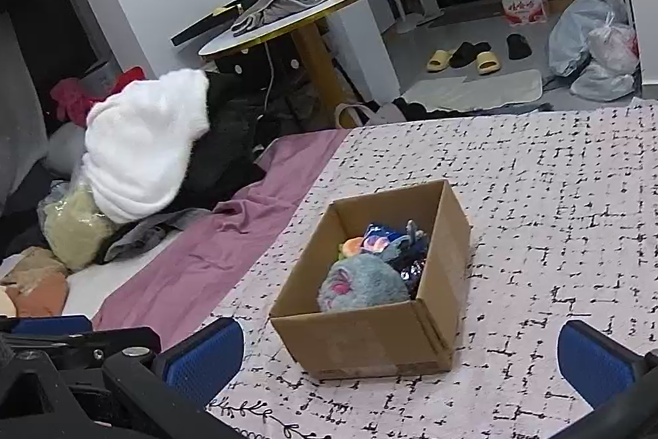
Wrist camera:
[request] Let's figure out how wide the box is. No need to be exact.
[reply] roughly 19 cm
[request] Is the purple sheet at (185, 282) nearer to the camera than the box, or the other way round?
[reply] the box
